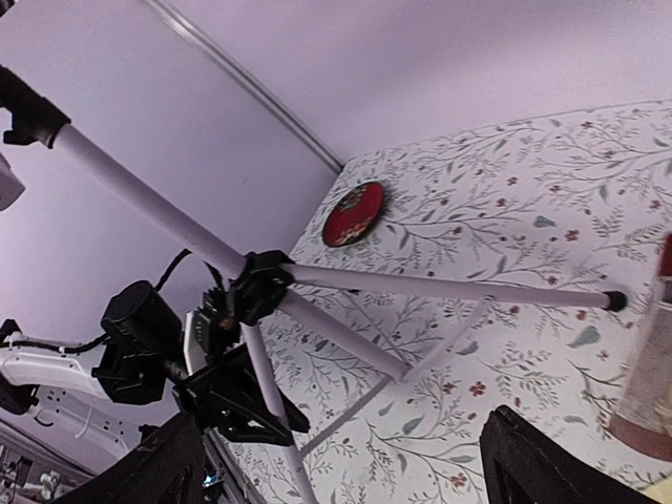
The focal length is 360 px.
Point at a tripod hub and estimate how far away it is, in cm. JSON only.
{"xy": [257, 286], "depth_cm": 23.4}
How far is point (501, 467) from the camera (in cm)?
7.9
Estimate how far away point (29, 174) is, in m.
0.540
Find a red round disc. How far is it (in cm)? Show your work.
Location: (354, 213)
Edge pixels: (326, 245), (383, 187)
Size in pixels = √((383 − 326)² + (245 − 187)²) = 81 px
Physical size ≈ 15.9 cm
Distance from the camera = focal length × physical size ÷ size in pixels = 360 × 15.9 ÷ 81 = 70.7 cm
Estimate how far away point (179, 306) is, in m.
0.751
